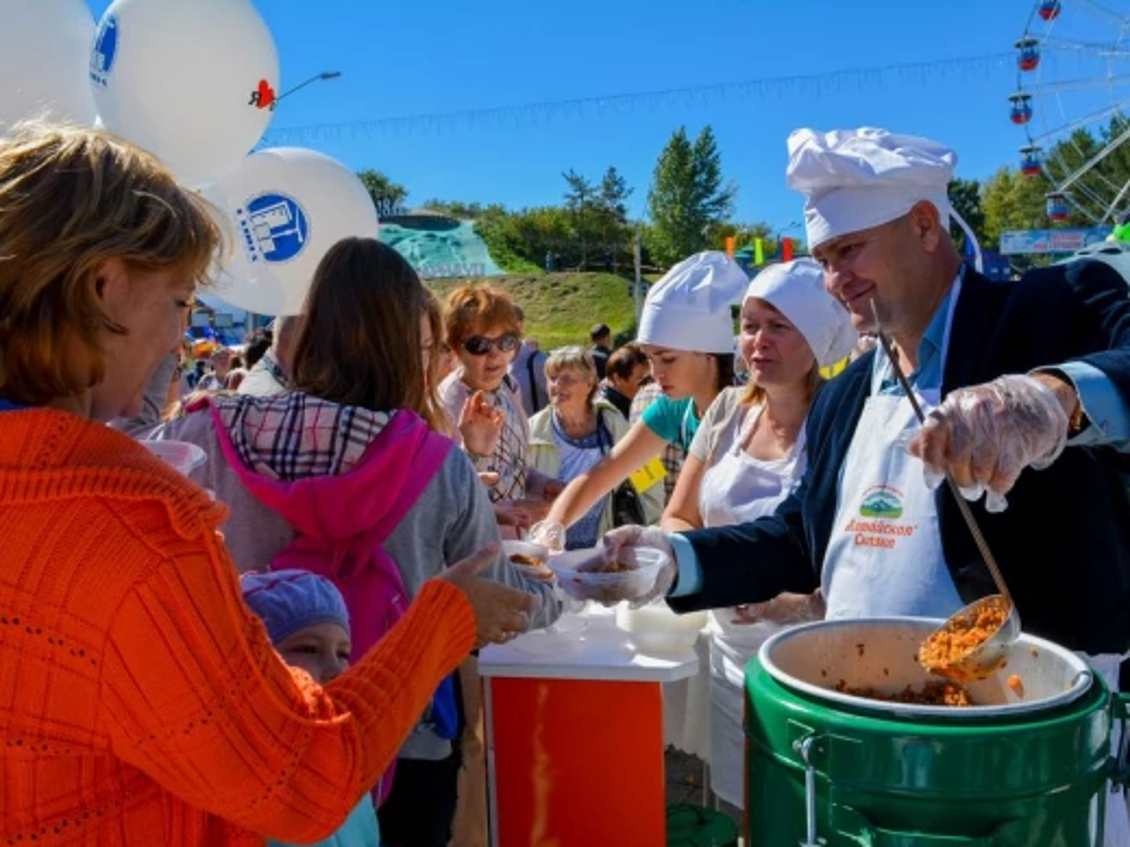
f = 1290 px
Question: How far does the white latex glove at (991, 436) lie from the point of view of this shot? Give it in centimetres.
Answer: It's 152.6 centimetres away.

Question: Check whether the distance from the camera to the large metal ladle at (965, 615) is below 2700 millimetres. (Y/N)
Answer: Y

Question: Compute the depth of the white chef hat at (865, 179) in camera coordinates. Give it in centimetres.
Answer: About 196.8 centimetres from the camera.

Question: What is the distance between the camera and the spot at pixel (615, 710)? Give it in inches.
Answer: I'd say 93.2 inches.

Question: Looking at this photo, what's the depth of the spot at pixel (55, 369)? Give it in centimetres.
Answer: Somewhere near 133.4 centimetres.

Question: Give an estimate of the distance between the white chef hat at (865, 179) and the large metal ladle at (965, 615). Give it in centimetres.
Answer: 68.9 centimetres

